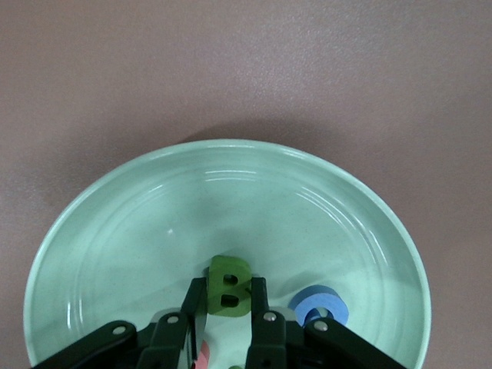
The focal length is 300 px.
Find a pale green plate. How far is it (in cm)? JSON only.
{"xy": [124, 251], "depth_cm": 15.8}
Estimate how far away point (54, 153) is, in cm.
15.0
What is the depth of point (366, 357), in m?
0.092
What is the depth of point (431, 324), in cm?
17.7
